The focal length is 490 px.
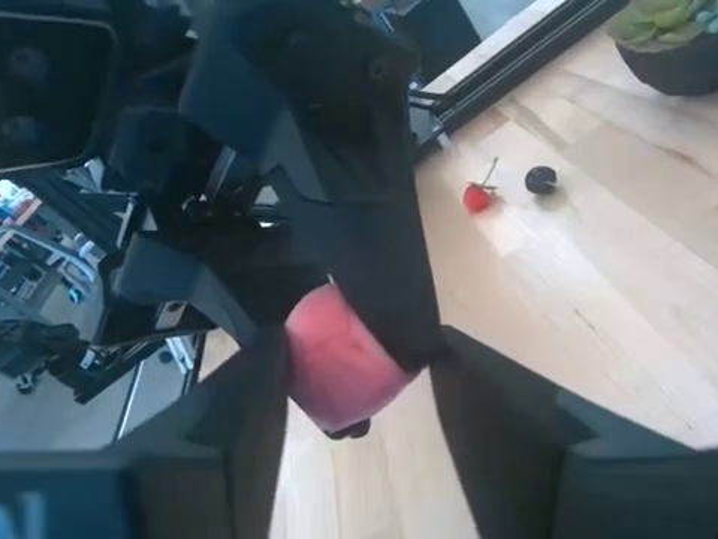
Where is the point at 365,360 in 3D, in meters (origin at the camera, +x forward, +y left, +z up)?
(0.094, -0.001, -0.017)

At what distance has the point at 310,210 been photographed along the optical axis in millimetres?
96

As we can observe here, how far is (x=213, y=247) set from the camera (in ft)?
0.419

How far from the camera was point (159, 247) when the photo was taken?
0.434ft

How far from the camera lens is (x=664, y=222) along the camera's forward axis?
1.079 feet

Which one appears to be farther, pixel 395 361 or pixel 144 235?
pixel 144 235

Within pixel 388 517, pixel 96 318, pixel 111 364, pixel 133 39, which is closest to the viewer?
pixel 133 39

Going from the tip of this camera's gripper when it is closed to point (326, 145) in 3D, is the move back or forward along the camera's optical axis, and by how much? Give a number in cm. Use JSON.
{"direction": "back", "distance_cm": 1.8}

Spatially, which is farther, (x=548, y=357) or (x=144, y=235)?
(x=548, y=357)

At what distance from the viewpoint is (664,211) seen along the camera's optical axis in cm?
33.5

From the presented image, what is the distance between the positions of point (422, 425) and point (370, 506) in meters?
0.063

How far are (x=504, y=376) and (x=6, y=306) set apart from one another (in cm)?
417.7

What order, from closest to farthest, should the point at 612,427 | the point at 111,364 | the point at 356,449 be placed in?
1. the point at 612,427
2. the point at 356,449
3. the point at 111,364

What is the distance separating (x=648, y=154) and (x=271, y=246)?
35.4 cm

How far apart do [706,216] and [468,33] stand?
2214mm

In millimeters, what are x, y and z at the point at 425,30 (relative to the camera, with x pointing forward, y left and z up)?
(2191, -294, 1066)

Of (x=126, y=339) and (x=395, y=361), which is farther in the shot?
(x=126, y=339)

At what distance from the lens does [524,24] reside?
643 millimetres

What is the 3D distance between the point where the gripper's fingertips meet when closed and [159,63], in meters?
0.095

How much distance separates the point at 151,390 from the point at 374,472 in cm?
243.3

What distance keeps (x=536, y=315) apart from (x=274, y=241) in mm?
259

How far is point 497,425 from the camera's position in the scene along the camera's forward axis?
0.083m

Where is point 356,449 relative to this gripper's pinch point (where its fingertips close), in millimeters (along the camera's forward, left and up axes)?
(246, 4, -113)

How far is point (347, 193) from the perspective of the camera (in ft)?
0.295

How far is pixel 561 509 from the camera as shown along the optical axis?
67mm

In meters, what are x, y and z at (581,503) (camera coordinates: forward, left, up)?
(0.063, -0.028, -0.029)

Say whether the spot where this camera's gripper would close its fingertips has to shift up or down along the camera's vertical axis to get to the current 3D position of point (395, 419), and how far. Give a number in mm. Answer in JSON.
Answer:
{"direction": "down", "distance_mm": 90}
